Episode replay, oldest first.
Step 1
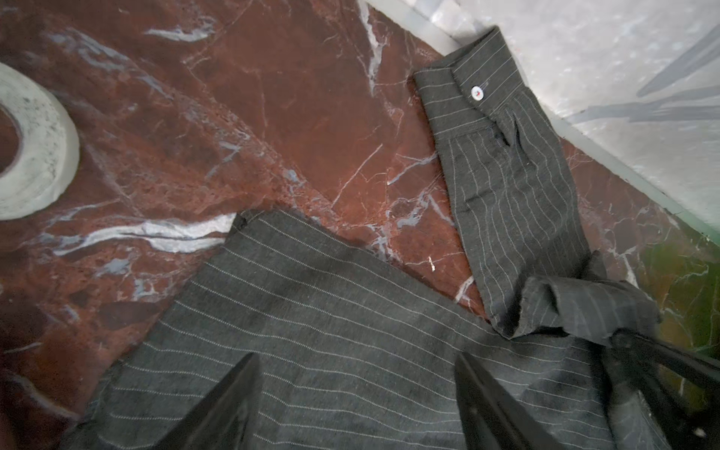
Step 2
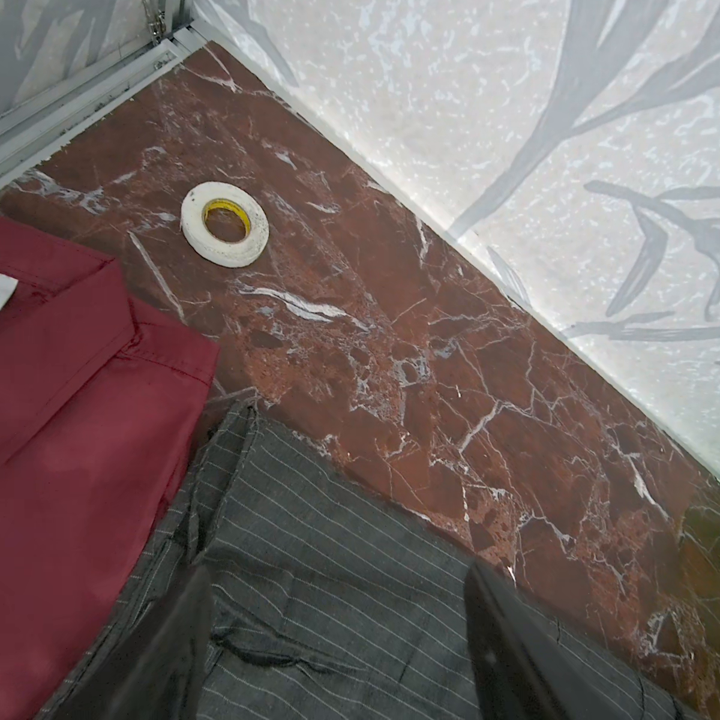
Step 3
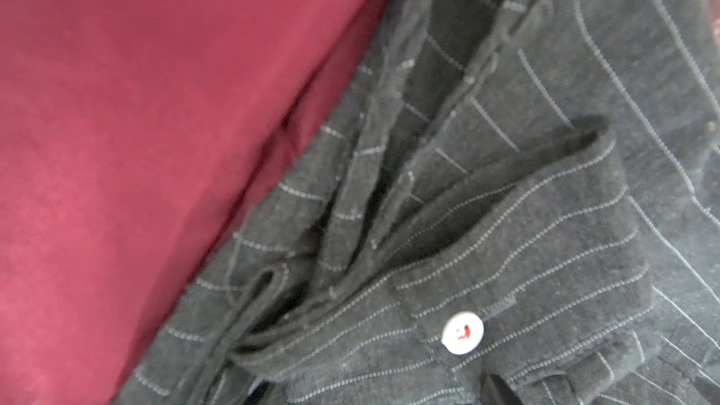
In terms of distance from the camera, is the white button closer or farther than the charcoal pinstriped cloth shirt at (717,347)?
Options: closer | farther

closer

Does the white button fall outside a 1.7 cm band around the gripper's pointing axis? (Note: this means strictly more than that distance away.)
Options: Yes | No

Yes

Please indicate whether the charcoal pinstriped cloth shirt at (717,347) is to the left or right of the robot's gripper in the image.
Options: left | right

right

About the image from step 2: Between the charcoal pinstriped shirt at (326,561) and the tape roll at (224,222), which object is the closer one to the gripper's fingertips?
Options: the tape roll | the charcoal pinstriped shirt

the charcoal pinstriped shirt

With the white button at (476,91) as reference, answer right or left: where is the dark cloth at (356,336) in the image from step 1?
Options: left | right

left

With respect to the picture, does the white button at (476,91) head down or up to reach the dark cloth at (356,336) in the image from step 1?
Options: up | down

down

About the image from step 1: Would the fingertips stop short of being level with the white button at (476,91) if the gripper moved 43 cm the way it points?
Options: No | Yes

No

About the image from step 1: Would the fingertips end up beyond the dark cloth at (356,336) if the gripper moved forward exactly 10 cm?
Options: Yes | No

Yes

